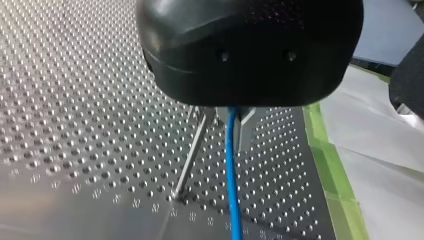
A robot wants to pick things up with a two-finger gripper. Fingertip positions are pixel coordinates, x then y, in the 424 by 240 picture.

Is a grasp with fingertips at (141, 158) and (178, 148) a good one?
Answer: No

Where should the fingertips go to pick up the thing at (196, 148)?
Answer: [[184, 140], [211, 130]]

